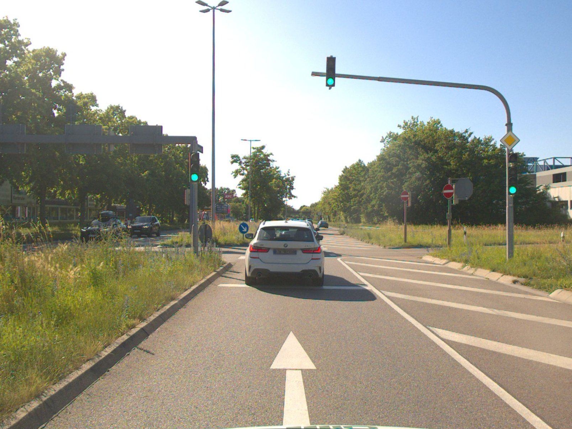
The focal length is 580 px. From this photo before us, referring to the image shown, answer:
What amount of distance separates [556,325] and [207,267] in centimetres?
884

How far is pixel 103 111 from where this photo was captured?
6631cm

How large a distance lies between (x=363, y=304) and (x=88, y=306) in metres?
4.92

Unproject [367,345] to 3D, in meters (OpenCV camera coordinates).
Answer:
(0.99, 1.52, 7.00)

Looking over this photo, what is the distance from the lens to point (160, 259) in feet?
49.4

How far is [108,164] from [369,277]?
54635 mm

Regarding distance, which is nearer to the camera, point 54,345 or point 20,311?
point 54,345

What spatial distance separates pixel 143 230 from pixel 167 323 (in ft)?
135

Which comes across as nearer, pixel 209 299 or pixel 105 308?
pixel 105 308

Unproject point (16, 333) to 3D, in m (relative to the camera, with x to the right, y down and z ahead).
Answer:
(-2.85, 1.20, 6.20)

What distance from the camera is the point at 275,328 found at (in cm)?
802

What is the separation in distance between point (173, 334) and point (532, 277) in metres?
10.5

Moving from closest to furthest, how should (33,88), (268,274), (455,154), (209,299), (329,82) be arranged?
(209,299) → (268,274) → (329,82) → (33,88) → (455,154)

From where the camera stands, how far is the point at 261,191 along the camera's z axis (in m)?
75.0

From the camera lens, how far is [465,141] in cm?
7637

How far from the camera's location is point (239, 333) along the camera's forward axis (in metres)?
7.61

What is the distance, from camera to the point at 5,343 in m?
5.70

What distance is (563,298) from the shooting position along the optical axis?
11785mm

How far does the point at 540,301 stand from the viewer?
11.2m

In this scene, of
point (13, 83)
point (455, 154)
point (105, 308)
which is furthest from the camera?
point (455, 154)

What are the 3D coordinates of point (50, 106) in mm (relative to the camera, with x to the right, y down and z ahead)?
(-21709, -9521, 53800)

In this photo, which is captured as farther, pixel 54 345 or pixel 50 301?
pixel 50 301

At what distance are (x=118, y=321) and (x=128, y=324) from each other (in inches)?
4.6
